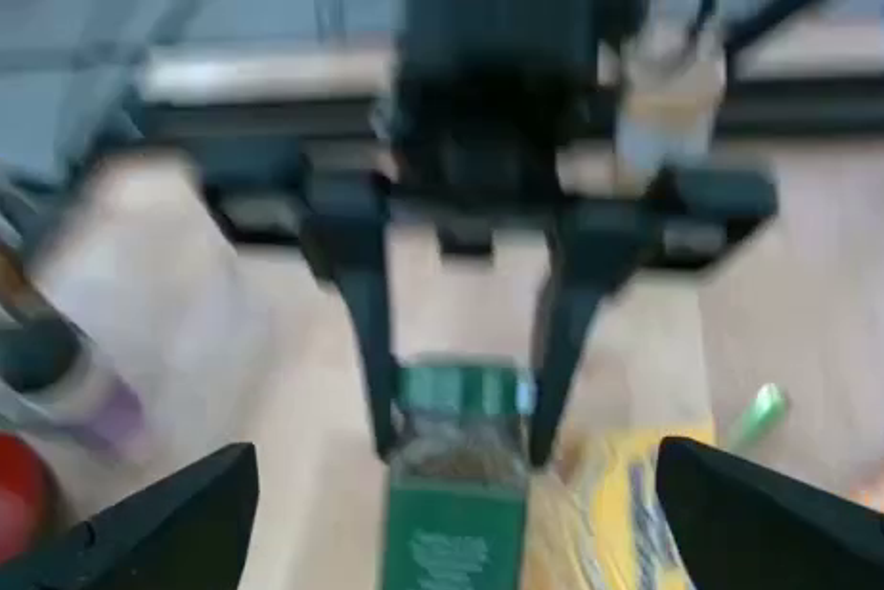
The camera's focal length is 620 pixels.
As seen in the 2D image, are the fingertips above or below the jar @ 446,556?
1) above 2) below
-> 1)
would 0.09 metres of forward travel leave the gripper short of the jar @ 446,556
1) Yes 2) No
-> 2)
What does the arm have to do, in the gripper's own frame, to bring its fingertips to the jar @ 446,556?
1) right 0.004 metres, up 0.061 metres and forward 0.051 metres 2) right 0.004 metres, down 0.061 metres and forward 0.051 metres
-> 2)
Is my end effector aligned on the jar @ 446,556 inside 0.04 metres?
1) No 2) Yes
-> 1)
